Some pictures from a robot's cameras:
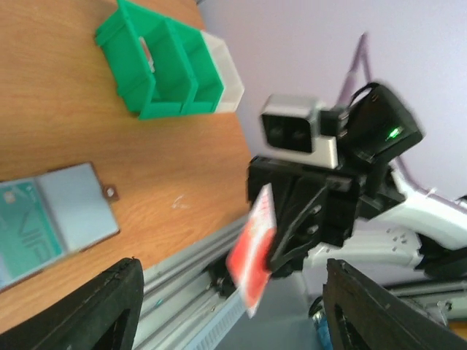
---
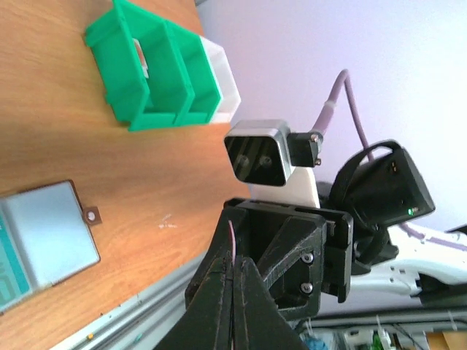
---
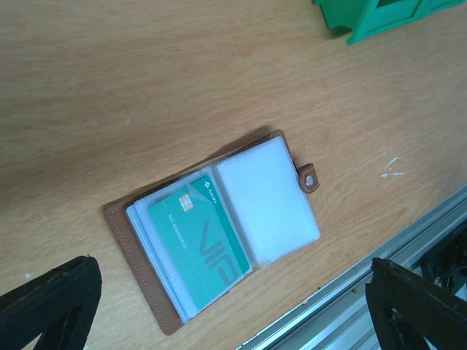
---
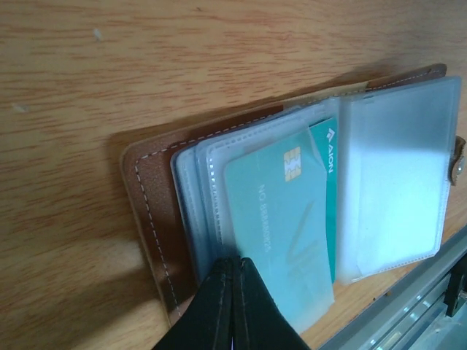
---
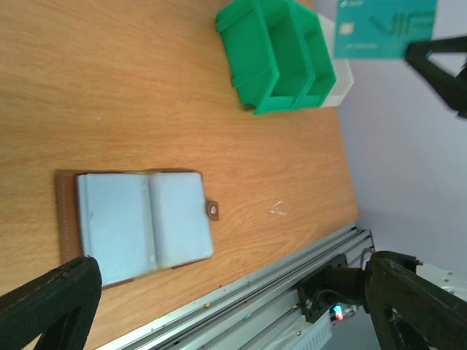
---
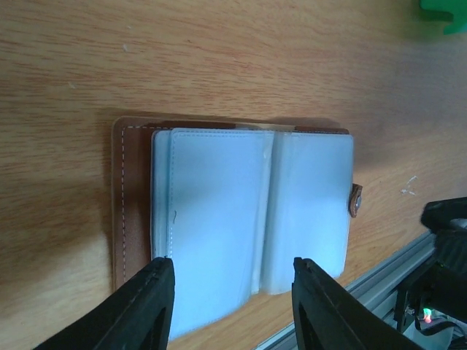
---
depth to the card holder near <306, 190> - 6.5 inches
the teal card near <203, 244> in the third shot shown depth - 8.4 inches
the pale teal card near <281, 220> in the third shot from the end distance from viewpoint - 4.0 inches
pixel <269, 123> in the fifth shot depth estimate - 19.6 inches
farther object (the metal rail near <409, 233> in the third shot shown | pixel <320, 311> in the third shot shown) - The metal rail near <409, 233> in the third shot shown
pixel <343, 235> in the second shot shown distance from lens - 7.6 inches
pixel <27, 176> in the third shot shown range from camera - 6.8 inches
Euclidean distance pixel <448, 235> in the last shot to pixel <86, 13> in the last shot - 7.2 inches
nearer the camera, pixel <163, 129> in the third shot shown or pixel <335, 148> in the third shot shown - Pixel <163, 129> in the third shot shown
